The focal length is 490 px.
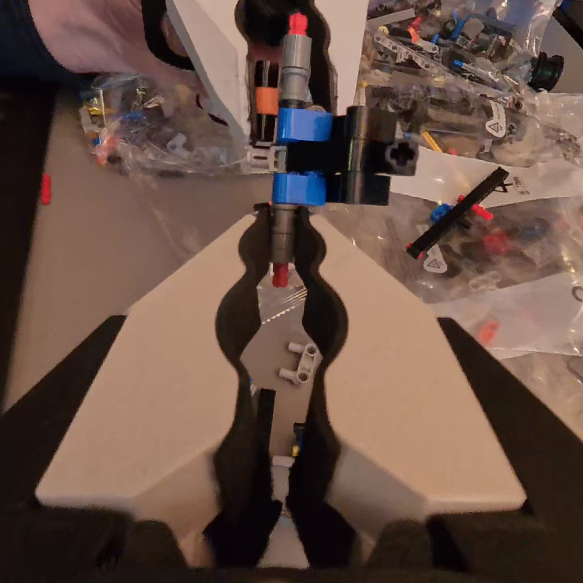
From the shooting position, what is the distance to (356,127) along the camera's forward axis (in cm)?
12.5

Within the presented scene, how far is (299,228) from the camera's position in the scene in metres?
0.128

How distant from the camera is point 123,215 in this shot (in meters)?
0.304

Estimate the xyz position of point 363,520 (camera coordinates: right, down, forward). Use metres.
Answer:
(0.011, 0.034, 0.076)

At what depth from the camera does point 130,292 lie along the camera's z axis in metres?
0.276

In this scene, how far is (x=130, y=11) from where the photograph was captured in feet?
0.848

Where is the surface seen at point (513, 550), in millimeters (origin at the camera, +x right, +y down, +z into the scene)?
(26, 30, 61)

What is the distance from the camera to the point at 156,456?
0.227 ft

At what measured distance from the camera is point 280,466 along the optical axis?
0.235m

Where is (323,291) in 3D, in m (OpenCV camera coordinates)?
(0.006, 0.000, 0.102)

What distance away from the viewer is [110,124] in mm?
324

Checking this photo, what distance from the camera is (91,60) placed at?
30.8 centimetres
